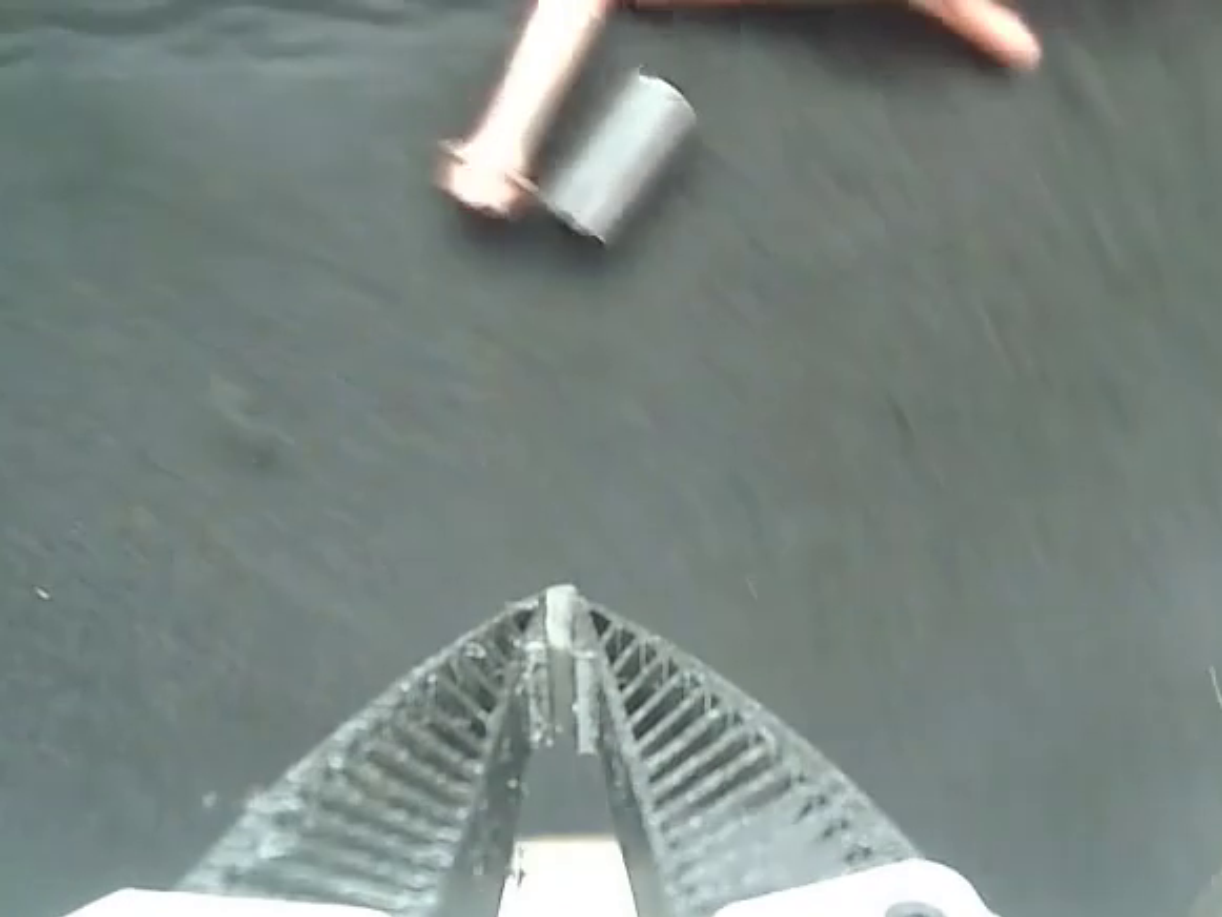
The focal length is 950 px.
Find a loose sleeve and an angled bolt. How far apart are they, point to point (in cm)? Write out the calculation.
Loose sleeve: at (623, 156), depth ≈ 20.7 cm
Angled bolt: at (518, 116), depth ≈ 19.9 cm
Gap in the image plane ≈ 2.2 cm
Depth gap = 20.7 − 19.9 = 0.8 cm
Straight-line distance = √(gap in the image plane² + depth gap²) = √(2.2² + 0.8²) = 2.3 cm
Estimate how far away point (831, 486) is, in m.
0.233
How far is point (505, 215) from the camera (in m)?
0.215
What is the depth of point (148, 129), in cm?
21.1
